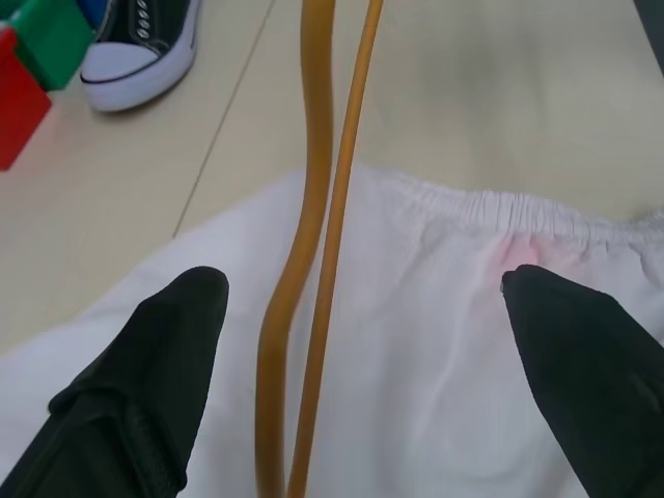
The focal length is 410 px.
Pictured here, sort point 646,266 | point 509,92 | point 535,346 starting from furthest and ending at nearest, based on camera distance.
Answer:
point 509,92
point 646,266
point 535,346

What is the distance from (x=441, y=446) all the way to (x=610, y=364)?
160mm

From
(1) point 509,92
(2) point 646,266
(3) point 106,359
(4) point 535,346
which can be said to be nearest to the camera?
(3) point 106,359

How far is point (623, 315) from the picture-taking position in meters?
0.072

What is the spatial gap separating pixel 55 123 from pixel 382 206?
1.141ft

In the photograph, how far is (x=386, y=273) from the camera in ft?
0.827

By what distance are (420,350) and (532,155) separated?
18.4 centimetres

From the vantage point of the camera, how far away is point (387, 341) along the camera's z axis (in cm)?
23.1

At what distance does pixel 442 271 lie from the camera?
0.819 ft

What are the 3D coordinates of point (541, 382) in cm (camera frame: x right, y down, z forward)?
(4.3, 2.7, 8.2)

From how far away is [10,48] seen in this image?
1.192 ft

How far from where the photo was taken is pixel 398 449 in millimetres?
202

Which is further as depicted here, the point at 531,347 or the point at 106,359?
the point at 531,347

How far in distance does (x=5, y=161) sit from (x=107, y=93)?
0.115 metres

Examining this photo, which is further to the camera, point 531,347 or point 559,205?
point 559,205

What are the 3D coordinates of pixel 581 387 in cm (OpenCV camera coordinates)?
(4.4, 2.4, 7.0)

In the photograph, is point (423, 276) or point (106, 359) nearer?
point (106, 359)

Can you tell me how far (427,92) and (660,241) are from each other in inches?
8.25

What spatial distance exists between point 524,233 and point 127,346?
25.3 centimetres

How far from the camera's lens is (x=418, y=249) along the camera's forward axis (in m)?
0.259

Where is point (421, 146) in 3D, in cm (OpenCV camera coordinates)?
(7.2, -8.3, 32.4)

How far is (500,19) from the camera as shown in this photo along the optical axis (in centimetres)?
40.8

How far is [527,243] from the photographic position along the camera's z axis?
0.844 feet
